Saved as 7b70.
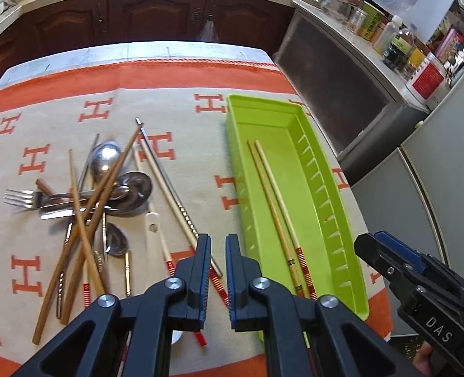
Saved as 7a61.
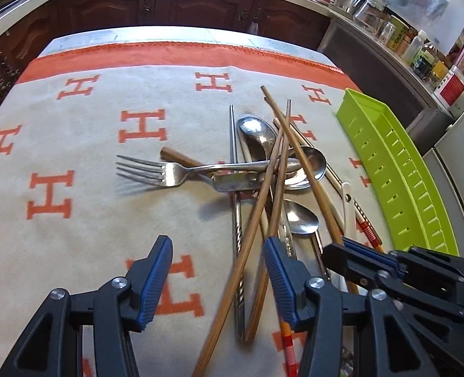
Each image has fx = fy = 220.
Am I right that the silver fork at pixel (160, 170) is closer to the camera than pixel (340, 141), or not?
Yes

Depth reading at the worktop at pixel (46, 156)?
150 millimeters

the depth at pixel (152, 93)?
223 millimeters

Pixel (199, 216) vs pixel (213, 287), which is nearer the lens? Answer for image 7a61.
Pixel (213, 287)

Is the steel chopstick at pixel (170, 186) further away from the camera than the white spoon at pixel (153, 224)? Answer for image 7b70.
Yes

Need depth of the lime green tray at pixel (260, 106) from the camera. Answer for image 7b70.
297 millimeters

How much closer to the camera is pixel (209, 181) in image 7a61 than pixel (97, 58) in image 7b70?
141 millimeters

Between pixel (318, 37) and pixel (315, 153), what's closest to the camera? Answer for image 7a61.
Pixel (315, 153)

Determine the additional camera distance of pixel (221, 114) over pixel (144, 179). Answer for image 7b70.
102 millimeters

